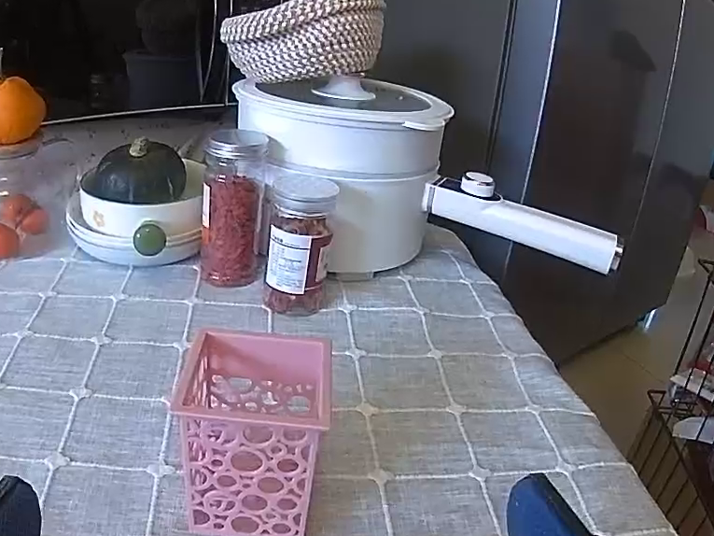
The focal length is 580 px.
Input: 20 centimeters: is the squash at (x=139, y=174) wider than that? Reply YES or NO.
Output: NO.
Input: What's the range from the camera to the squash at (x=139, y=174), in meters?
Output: 0.566 meters.
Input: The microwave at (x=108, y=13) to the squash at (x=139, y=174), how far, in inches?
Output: 9.1 inches.
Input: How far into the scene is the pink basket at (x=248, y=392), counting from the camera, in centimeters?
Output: 34.1 centimeters.
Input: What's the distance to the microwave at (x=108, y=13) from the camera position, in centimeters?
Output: 60.0 centimeters.
